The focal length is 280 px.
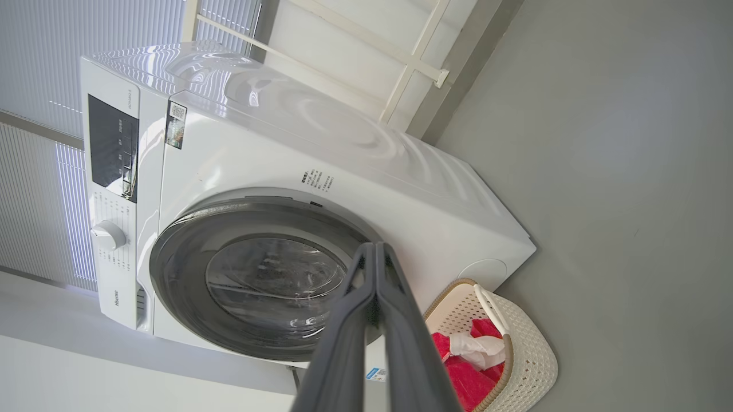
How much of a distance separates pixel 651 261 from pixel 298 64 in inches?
46.15

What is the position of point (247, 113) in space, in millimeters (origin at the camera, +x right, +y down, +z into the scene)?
(-177, -140, 428)

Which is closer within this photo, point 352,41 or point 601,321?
point 601,321

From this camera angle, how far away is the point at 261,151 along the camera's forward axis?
412mm

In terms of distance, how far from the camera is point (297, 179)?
43.8cm

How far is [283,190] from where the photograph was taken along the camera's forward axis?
44.3 cm

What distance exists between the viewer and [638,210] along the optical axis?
1.376 feet

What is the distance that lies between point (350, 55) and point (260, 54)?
0.347 metres

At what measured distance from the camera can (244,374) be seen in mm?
1497

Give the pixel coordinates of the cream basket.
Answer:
(527, 355)

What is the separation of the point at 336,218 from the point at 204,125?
22.6 centimetres

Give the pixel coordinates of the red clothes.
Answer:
(467, 374)

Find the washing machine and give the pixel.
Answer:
(343, 149)

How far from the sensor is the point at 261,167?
42.6cm

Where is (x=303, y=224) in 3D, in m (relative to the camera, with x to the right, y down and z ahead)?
(-0.092, 0.028, 0.427)

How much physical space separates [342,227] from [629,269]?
440 mm

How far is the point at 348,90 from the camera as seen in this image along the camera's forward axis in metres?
1.167

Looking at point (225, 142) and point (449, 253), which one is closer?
point (225, 142)

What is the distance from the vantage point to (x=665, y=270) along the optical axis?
371mm
